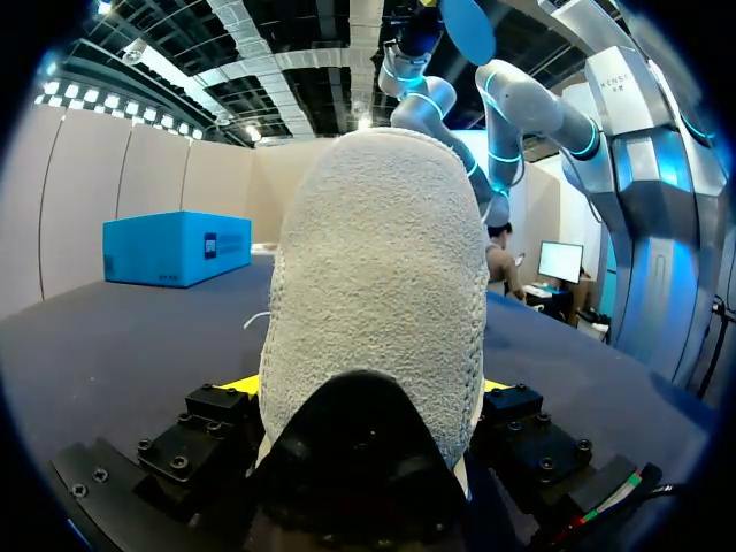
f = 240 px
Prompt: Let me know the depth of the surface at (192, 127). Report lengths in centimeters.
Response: approx. 392.7 centimeters

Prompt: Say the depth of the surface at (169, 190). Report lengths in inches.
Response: approx. 64.2 inches

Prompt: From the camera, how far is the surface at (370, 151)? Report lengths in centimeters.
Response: approx. 6.2 centimeters

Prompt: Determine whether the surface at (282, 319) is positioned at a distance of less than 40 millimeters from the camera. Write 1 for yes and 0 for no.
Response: 0

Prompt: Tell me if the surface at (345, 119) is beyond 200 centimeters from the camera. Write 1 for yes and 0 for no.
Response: 1

